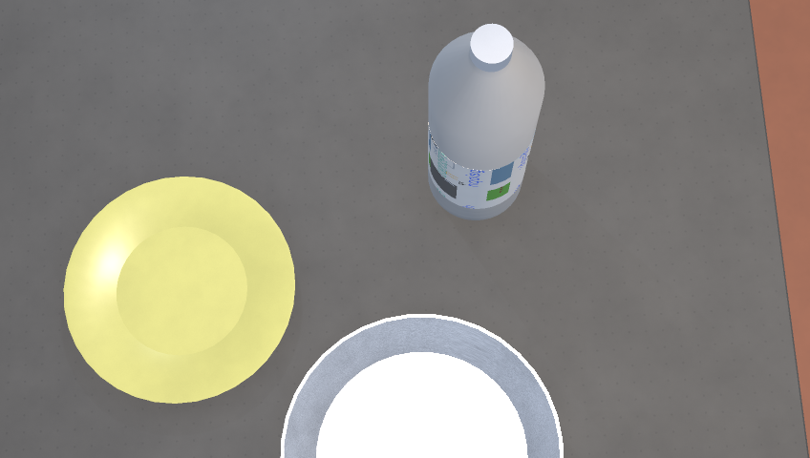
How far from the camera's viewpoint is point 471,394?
1136 mm

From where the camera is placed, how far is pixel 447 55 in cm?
95.3

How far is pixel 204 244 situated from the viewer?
1175mm

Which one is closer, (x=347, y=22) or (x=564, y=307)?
(x=564, y=307)

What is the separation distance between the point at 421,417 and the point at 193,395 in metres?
0.20

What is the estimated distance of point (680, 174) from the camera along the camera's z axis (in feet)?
3.90

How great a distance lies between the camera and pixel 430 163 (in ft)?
3.66

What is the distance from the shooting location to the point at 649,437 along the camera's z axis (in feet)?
3.70

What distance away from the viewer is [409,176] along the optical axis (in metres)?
1.19

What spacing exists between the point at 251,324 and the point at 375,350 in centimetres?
11.5

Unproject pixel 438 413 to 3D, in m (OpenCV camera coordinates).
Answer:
(0.030, 0.164, 1.132)

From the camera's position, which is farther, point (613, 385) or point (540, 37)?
point (540, 37)

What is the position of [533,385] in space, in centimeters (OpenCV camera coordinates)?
(11.1, 13.5, 110.3)

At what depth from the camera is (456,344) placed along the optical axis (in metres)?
1.13

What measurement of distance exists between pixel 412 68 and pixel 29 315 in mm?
423

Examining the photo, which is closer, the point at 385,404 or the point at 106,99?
the point at 385,404

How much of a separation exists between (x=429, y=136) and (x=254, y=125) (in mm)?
220

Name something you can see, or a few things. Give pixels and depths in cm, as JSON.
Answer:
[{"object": "bottle", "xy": [481, 121], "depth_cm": 94.3}]
